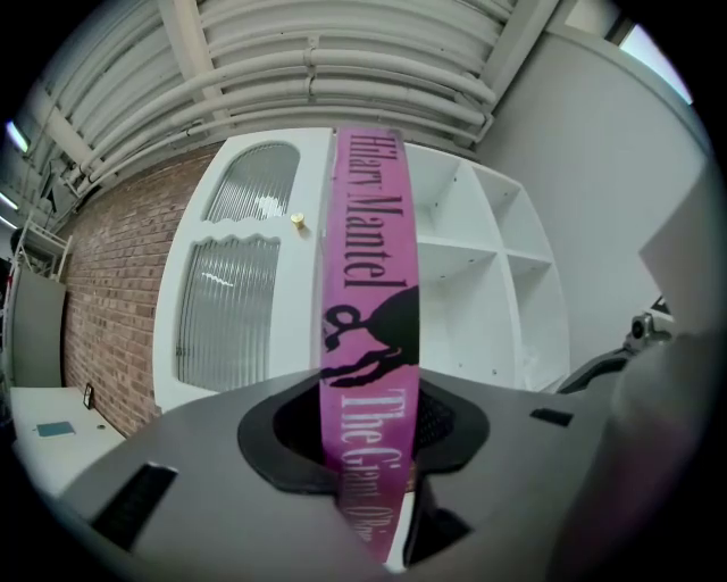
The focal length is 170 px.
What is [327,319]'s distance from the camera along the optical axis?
2.64 inches

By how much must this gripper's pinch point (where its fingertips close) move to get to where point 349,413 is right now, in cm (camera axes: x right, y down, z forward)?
(-1.4, -0.1, -4.7)

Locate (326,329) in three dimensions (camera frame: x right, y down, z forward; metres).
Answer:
(-0.015, 0.016, 0.067)

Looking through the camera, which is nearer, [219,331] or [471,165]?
[219,331]

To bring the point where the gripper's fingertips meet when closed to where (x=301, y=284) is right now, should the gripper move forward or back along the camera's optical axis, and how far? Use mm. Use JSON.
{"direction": "forward", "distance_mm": 127}

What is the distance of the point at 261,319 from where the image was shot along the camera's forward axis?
0.223 metres

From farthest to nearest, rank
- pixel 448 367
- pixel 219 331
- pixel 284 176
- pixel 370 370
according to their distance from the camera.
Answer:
pixel 448 367 > pixel 284 176 > pixel 219 331 > pixel 370 370

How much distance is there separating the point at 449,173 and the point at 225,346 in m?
0.708

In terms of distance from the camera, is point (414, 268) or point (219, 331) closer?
point (414, 268)

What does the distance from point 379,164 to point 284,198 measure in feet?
0.883

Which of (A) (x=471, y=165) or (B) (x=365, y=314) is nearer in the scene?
(B) (x=365, y=314)

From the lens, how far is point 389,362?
0.066m

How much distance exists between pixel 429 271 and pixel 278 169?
441 mm

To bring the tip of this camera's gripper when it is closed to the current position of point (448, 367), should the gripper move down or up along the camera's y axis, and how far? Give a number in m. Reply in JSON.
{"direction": "down", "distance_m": 0.199}

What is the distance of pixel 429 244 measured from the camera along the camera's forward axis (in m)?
0.314

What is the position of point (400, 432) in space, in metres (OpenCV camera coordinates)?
(0.017, 0.065, 0.063)

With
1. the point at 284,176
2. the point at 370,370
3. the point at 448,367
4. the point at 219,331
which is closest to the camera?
the point at 370,370

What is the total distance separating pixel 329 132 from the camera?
33.8 centimetres

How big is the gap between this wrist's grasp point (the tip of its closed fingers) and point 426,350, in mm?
450

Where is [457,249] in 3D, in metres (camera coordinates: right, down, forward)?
(0.197, -0.082, 0.328)

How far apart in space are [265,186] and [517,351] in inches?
24.14

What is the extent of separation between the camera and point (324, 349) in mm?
66

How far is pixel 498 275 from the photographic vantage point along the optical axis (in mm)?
329

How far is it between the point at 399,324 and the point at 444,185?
0.631 metres

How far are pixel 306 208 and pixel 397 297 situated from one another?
270 millimetres

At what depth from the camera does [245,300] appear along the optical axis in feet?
0.748

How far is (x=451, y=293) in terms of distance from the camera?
50.2 cm
